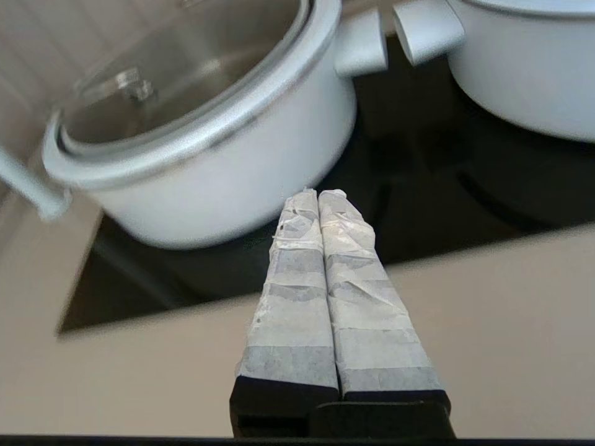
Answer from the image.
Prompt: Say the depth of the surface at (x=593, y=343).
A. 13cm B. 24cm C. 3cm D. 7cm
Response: B.

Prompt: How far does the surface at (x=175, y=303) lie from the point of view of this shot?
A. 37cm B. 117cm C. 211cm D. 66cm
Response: A.

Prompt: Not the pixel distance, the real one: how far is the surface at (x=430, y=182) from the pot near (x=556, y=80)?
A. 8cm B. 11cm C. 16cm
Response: B.

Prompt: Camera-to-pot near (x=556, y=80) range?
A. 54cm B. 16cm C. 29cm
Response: C.

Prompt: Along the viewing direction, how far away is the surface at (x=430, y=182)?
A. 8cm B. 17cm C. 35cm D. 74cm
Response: C.

